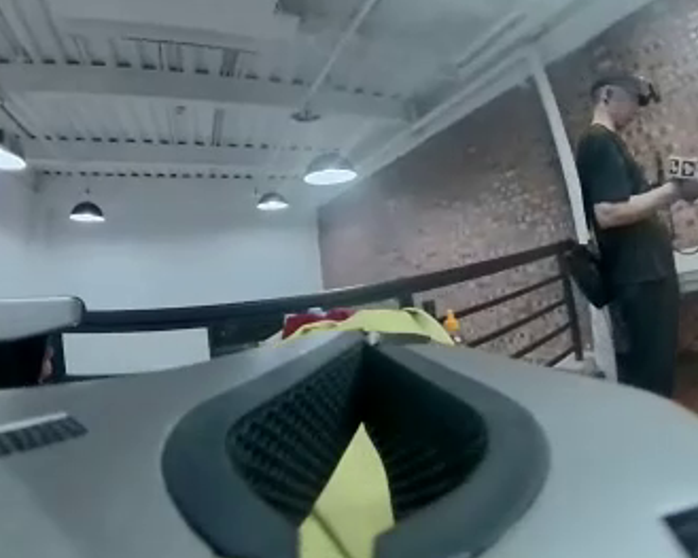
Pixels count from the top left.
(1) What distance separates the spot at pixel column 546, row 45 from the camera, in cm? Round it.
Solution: 181 cm
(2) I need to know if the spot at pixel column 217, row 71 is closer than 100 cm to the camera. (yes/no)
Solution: No
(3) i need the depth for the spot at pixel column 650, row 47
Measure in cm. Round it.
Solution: 120 cm
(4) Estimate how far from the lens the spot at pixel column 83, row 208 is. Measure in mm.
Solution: 3966 mm
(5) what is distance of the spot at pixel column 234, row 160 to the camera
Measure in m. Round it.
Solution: 4.52 m
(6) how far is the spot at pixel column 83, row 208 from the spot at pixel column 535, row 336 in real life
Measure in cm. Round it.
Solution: 586 cm
